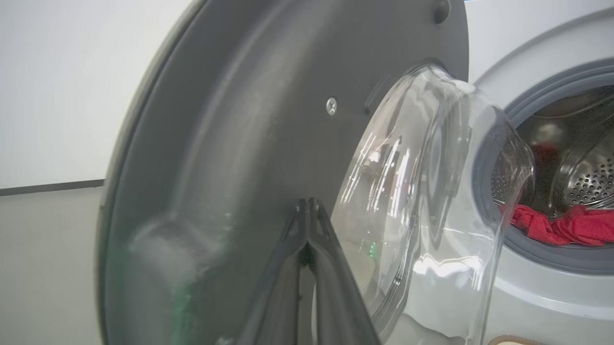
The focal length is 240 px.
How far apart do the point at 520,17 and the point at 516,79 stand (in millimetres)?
87

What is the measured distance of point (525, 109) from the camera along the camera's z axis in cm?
35.2

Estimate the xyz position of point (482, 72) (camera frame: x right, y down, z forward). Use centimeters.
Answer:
(27.5, -17.9, 35.4)

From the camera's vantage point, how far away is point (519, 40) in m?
0.33

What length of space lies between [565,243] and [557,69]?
1.067 ft

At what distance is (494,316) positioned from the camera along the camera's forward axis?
1.613 feet

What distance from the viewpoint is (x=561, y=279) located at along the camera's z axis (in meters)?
0.41

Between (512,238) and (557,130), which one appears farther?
(557,130)

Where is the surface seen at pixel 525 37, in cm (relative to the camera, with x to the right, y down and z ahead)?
(32.1, -22.0, 32.2)

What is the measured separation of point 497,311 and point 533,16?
54.9 cm

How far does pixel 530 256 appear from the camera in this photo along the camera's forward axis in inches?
17.01

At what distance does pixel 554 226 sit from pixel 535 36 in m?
0.36

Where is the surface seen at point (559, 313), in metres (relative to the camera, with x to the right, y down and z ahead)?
(0.484, 0.243, 0.419)

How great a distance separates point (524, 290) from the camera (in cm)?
44.4

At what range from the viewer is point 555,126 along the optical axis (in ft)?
1.88

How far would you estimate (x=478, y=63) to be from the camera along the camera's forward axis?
1.151 ft

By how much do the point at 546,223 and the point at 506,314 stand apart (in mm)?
209

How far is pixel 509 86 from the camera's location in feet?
1.16

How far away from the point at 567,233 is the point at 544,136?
31.2cm
